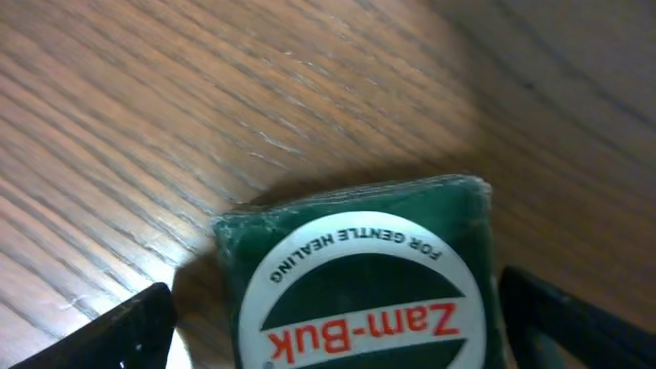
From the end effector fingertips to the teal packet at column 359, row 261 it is 1.0 in.
